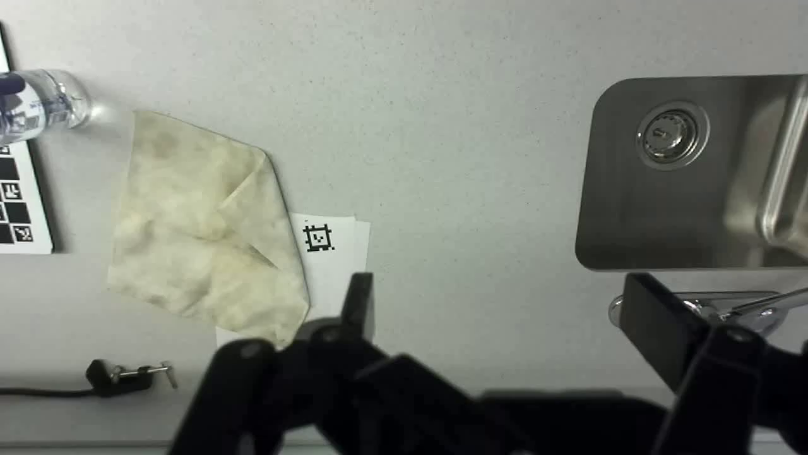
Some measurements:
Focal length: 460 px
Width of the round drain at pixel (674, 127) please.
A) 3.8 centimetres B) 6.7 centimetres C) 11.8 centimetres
C
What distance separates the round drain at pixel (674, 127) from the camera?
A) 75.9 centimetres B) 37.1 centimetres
A
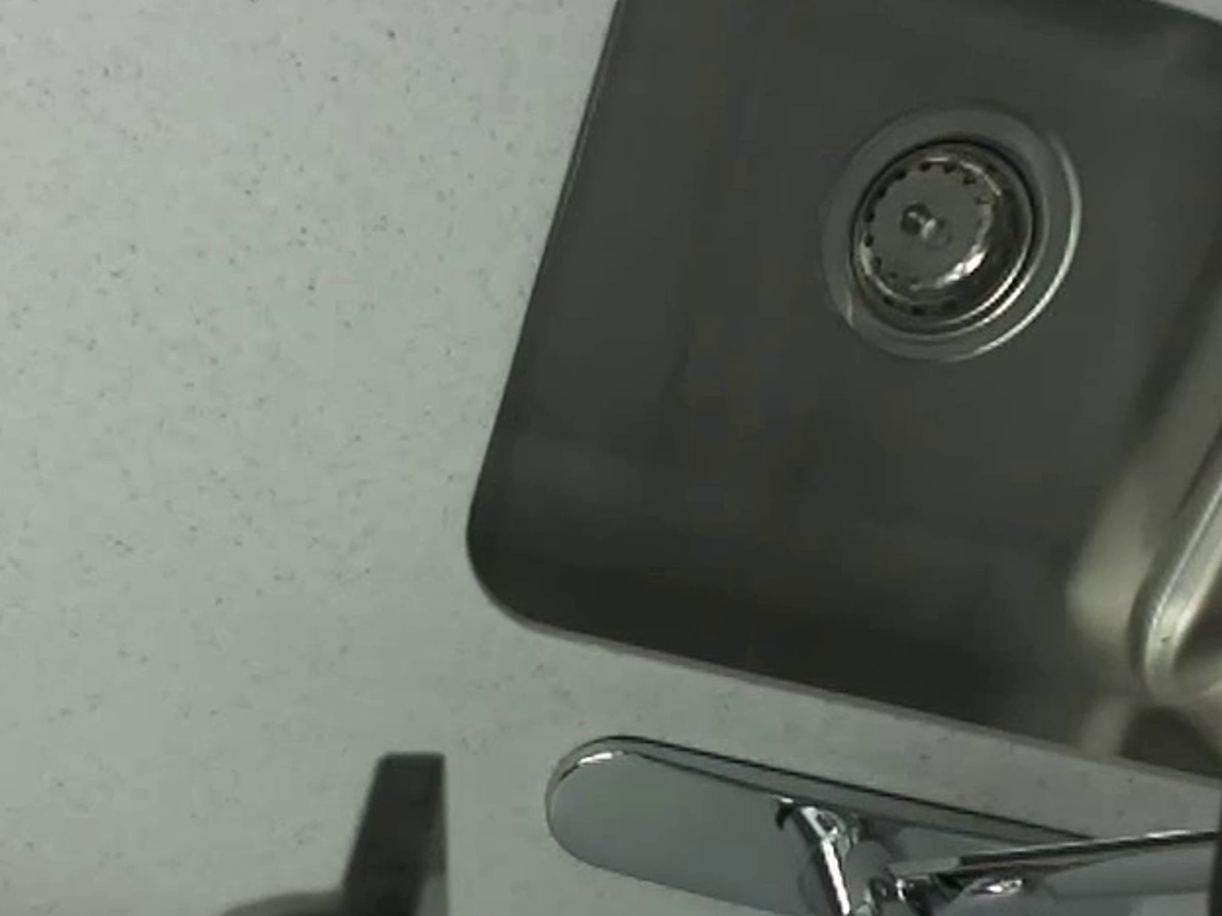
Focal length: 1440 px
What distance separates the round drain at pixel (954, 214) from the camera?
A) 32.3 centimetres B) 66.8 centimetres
B
